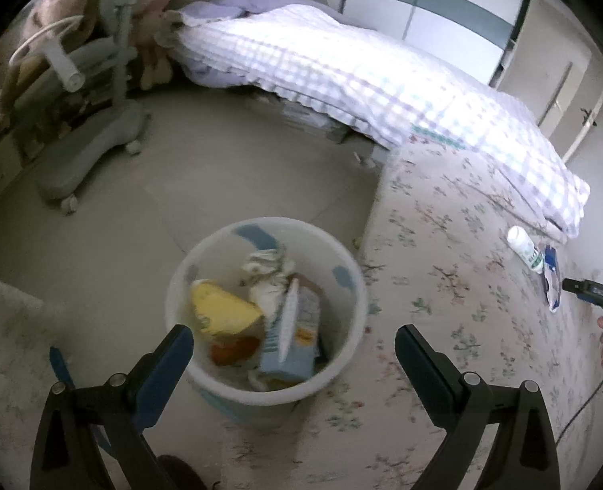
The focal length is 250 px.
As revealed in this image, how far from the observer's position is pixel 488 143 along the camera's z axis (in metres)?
0.351

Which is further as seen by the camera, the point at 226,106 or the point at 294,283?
the point at 226,106

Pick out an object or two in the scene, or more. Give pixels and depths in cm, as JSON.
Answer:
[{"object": "folded checked quilt", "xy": [343, 75], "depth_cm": 47.7}, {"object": "yellow packet", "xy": [222, 307], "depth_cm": 23.4}, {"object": "light blue carton", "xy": [294, 339], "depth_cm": 24.2}, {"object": "white bin", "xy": [182, 275], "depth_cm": 22.5}]

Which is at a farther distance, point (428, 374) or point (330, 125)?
point (330, 125)

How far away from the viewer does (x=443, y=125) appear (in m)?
0.401

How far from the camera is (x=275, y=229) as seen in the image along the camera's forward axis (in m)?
0.271

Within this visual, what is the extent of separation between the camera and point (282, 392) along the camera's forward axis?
16.2 cm

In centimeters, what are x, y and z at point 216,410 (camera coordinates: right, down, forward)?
(-16.6, 32.1, 37.9)

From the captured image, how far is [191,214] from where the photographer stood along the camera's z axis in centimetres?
61.8

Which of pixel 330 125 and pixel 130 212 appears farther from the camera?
pixel 330 125

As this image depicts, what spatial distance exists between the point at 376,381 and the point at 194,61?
47.41 inches

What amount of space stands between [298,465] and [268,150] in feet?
2.785

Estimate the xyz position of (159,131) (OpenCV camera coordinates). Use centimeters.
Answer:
(-58.3, -48.1, 81.6)

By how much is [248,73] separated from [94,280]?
0.775 m

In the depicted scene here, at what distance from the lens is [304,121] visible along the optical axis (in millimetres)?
870

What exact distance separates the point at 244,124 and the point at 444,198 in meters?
0.831

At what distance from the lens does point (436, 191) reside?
32.5 cm

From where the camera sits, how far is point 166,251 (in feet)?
1.797
